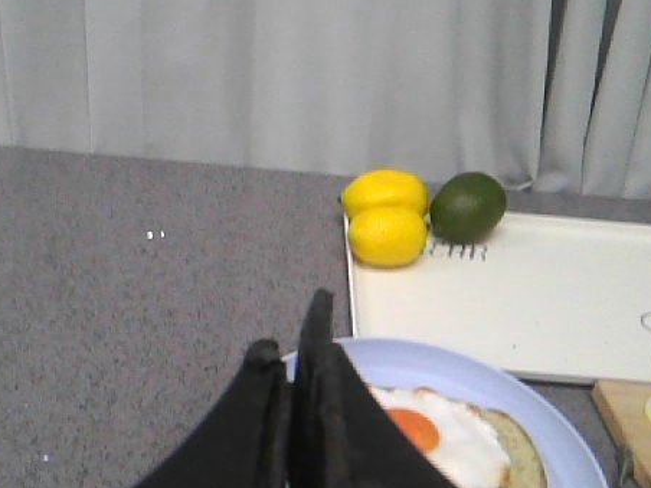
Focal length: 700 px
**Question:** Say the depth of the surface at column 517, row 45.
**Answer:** 0.761m

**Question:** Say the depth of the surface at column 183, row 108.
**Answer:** 0.795m

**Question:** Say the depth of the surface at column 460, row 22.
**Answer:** 0.755m

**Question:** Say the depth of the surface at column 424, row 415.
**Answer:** 0.444m

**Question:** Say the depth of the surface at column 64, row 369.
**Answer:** 0.499m

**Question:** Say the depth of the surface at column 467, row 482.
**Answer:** 0.402m

